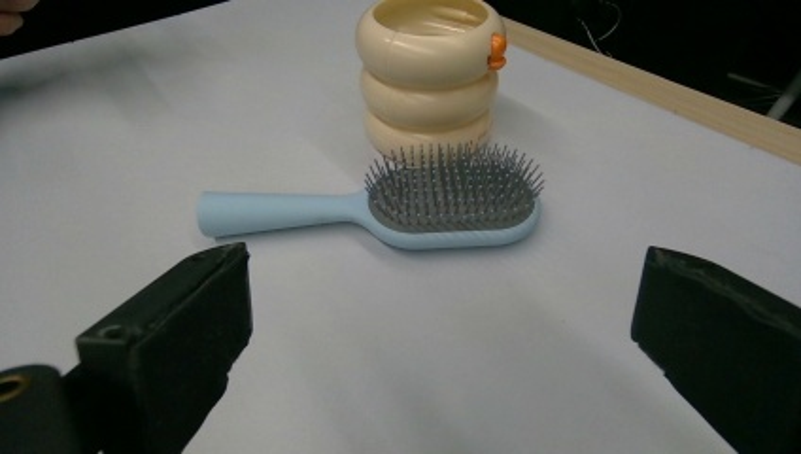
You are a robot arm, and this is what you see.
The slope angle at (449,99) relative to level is 75 degrees.
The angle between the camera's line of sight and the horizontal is 48 degrees.
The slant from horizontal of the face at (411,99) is 74 degrees.
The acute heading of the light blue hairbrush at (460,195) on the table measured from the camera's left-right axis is 5 degrees.
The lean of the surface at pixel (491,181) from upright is 87 degrees.
